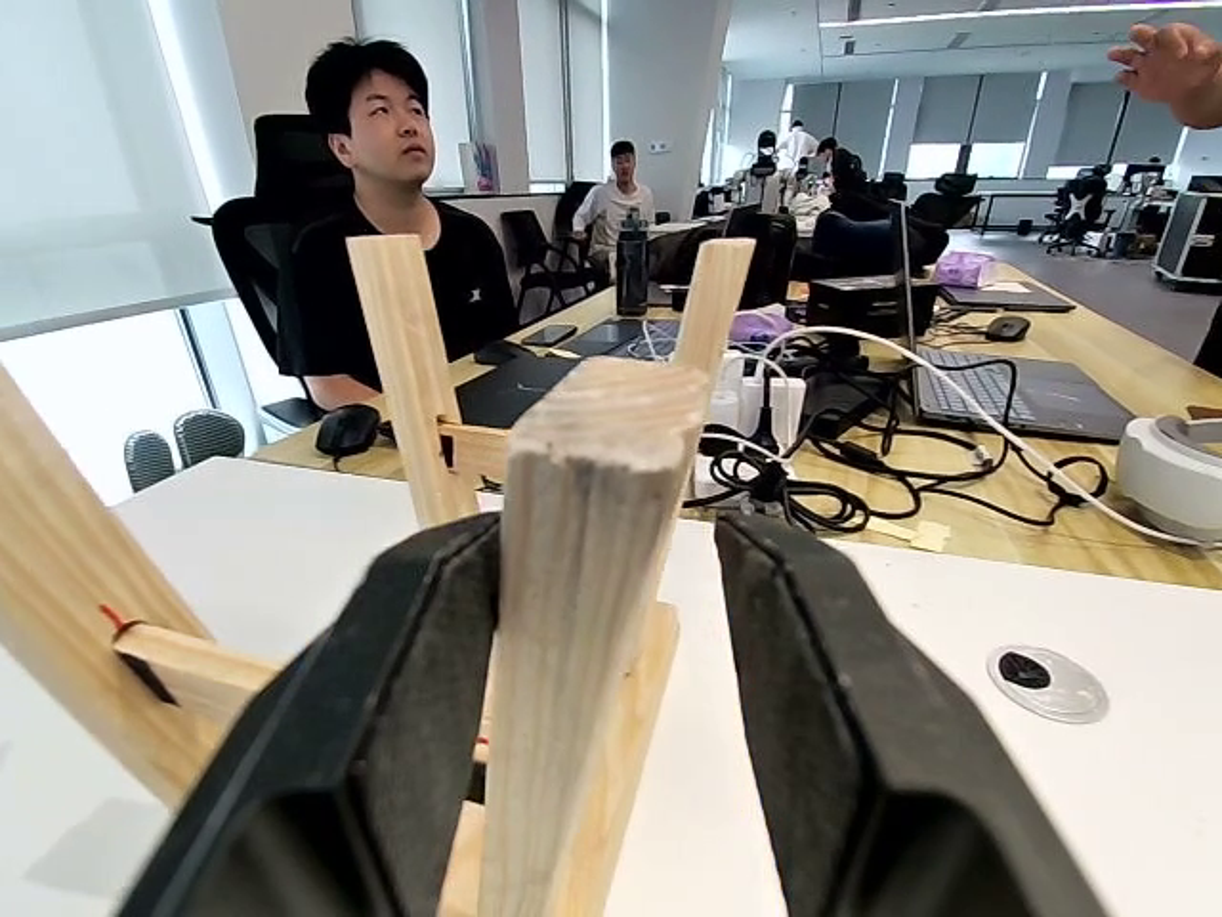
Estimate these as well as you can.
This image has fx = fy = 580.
- What distance separates the laptop at pixel (1058,402) from the mouse at pixel (350,428)?
- ~0.865 m
- Would the mouse at pixel (350,428) go between two walls 0.1 m apart? True or false?
- True
- What's the depth of the laptop at pixel (1058,402) in this frame?
- ~0.736 m
